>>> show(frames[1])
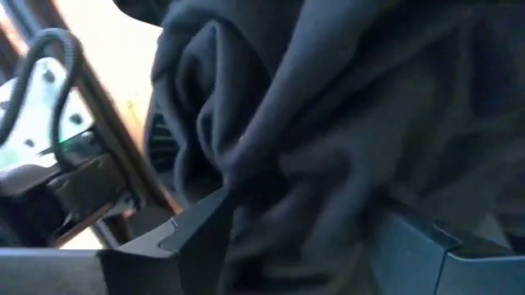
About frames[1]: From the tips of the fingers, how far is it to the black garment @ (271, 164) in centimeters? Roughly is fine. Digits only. 2
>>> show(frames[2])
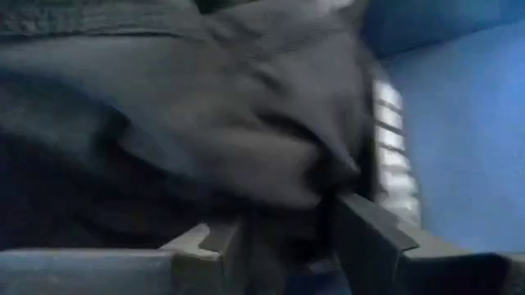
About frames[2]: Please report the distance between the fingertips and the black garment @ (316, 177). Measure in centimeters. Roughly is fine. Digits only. 2
